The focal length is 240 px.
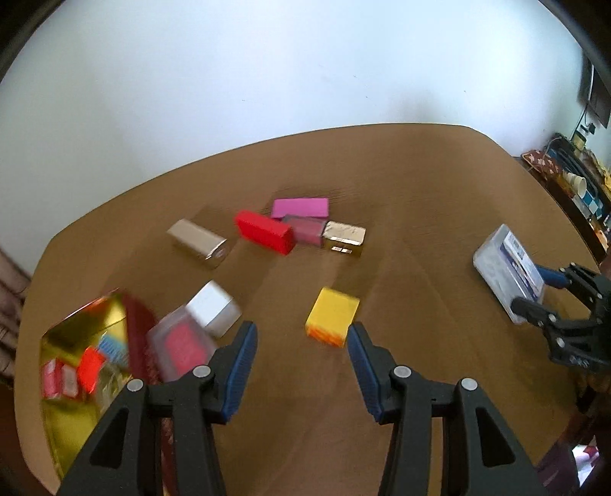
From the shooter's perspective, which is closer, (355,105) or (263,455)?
(263,455)

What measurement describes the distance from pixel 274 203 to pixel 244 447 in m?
0.249

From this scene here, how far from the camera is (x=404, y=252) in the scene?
224 mm

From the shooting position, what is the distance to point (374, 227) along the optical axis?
0.247 metres

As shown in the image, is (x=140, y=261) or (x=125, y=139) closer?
(x=140, y=261)

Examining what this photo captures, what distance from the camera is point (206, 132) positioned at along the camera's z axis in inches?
13.68

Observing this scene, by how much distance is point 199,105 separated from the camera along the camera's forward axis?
30.3cm

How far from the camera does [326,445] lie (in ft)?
0.436

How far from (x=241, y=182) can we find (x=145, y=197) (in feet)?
0.642

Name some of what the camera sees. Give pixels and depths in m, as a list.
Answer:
- gold box (344, 237): 0.218 m
- red box (264, 231): 0.224 m
- yellow box (332, 317): 0.165 m
- silver box (197, 244): 0.233 m
- magenta box (302, 208): 0.254 m
- white box (214, 309): 0.177 m

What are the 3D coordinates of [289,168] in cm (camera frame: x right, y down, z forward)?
(-1.9, -14.1, 32.8)

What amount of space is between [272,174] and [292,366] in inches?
10.20

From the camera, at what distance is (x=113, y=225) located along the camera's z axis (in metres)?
0.311

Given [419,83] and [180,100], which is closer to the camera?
[180,100]

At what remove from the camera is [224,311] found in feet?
0.589

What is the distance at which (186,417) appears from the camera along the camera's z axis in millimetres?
52

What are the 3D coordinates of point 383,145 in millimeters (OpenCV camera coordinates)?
(144, -206, 356)

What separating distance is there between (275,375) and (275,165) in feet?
0.961
